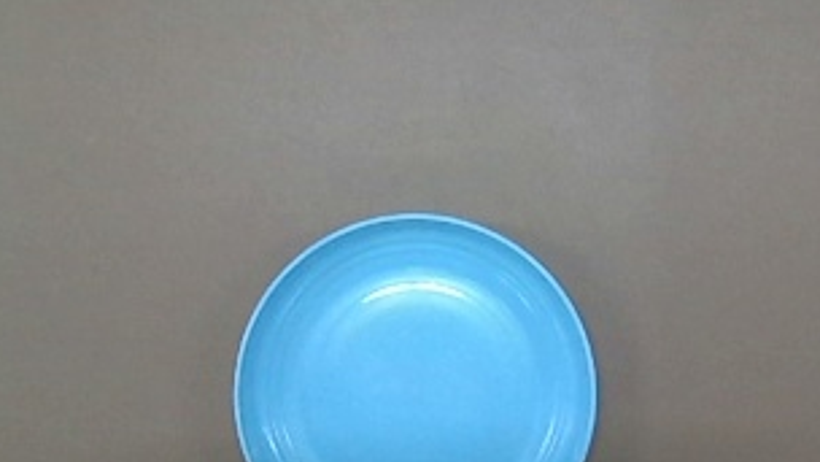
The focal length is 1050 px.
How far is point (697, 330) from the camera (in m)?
0.59
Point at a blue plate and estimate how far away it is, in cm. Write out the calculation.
Pixel: (416, 393)
Endpoints: (236, 394), (594, 394)
Size in pixels = 594 - 236 = 358 px
Actual size ≈ 19.7 cm
Depth = focal length × actual size / size in pixels = 1050 × 19.7 / 358 = 57.8 cm
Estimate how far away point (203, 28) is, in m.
0.60
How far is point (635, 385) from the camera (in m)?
0.59
